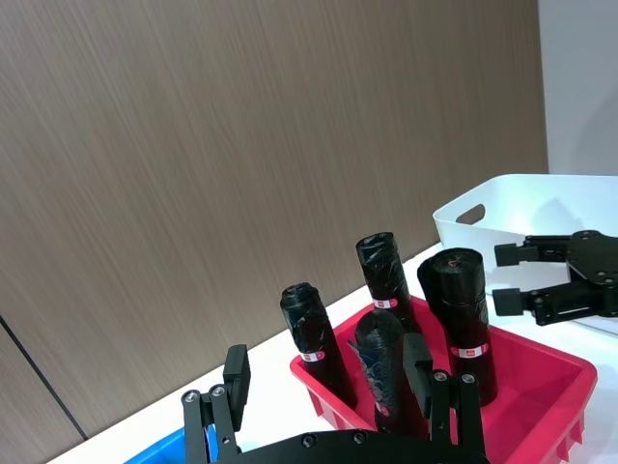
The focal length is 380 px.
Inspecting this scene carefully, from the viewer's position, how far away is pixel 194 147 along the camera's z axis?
0.513 metres

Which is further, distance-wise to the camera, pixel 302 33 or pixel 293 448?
pixel 302 33

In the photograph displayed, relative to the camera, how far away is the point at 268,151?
1.838 ft

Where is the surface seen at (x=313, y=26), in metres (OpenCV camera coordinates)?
(0.005, -0.293, 0.553)

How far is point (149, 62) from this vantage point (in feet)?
1.544

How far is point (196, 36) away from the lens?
19.24 inches

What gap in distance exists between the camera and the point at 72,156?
1.485 ft

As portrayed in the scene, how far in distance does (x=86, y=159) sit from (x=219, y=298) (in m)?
0.256

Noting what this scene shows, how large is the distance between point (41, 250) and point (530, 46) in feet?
3.007

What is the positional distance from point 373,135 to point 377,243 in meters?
0.263

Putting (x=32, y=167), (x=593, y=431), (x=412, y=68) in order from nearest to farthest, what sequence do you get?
(x=593, y=431), (x=32, y=167), (x=412, y=68)

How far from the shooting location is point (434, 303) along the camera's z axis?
354 mm

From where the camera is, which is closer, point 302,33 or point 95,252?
point 95,252

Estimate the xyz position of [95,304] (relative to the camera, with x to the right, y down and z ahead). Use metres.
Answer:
(-0.280, 0.102, 0.492)

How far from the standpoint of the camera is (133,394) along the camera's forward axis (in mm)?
534

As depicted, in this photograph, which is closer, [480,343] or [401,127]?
[480,343]

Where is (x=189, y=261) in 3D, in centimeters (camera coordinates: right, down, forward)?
(-17.0, 4.9, 53.7)

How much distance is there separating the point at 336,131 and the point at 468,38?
32.3cm

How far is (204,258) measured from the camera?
546 mm

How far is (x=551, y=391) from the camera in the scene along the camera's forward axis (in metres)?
0.353

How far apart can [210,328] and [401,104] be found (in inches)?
18.82

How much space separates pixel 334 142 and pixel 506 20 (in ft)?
1.438

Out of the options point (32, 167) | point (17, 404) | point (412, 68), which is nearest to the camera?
point (32, 167)
